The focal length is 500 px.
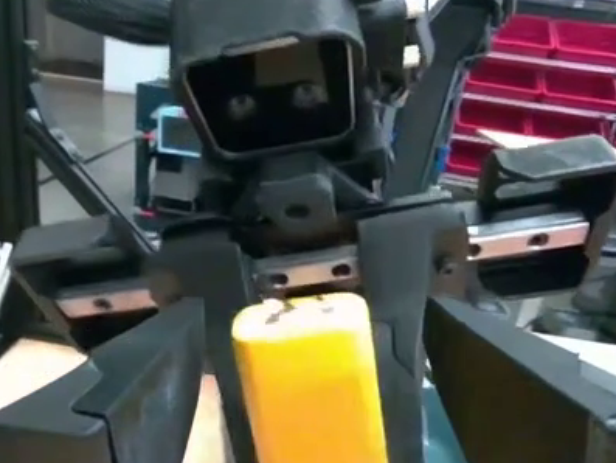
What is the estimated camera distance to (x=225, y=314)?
5.48 inches

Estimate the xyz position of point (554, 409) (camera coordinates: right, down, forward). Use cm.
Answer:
(3.2, 2.3, 6.7)

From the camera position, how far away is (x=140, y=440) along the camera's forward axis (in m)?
0.07

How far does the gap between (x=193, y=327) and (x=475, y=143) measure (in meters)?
3.87

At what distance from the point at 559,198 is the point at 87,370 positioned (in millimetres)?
145

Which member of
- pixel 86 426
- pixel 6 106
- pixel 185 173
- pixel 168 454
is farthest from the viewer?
pixel 185 173

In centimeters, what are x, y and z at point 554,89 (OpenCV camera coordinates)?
(181.6, -105.2, 384.3)

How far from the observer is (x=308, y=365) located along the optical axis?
0.09 metres

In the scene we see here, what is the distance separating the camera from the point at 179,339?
81mm

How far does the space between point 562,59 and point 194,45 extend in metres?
4.26

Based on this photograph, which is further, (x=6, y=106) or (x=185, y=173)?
(x=185, y=173)

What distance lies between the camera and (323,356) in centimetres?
9.2

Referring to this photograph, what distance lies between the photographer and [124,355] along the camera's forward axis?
73mm

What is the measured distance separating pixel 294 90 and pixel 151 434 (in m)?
0.10

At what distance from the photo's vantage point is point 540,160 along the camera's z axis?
148 mm

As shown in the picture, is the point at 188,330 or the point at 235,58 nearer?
the point at 188,330

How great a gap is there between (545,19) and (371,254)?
13.940 ft

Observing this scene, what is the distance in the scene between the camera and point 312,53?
12.6 centimetres

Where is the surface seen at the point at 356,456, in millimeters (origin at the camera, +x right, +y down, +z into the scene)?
(9, 44, 98)

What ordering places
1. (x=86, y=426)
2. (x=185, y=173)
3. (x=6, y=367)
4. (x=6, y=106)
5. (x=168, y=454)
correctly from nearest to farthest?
(x=86, y=426) < (x=168, y=454) < (x=6, y=106) < (x=6, y=367) < (x=185, y=173)

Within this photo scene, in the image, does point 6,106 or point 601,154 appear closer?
point 601,154

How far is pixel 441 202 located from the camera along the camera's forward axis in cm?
14.7
